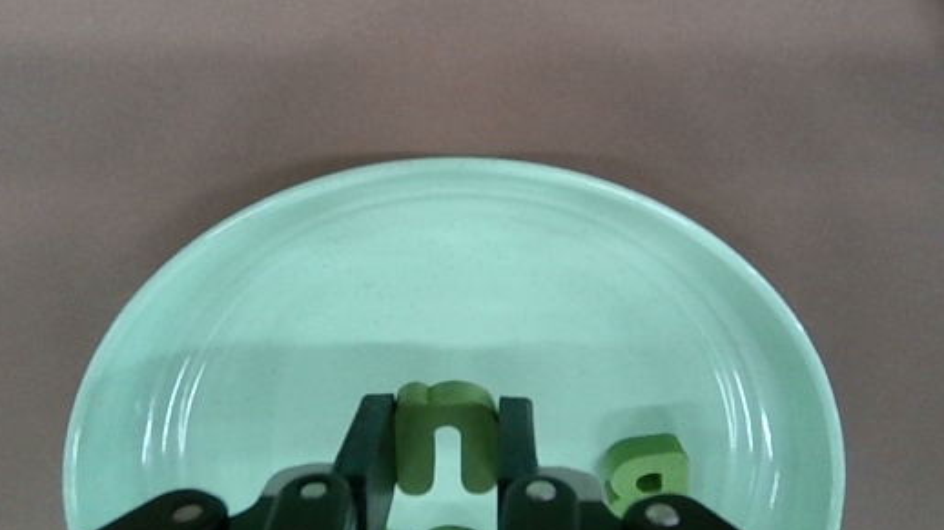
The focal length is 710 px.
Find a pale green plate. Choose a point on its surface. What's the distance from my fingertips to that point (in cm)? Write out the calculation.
Where the fingertips would meet: pixel (444, 464), depth ≈ 16.4 cm
Pale green plate: pixel (522, 279), depth ≈ 18.4 cm
Ahead = object depth − fingertip depth = 18.4 − 16.4 = 2.0 cm
Right of the fingertips ≈ 1.9 cm
Down from the fingertips ≈ -4.1 cm
Straight-line distance = √(ahead² + right² + down²) = √(2.0² + 1.9² + (-4.1)²) = 4.9 cm
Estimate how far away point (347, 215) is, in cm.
17.2
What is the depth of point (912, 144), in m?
0.18
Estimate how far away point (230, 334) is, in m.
0.18
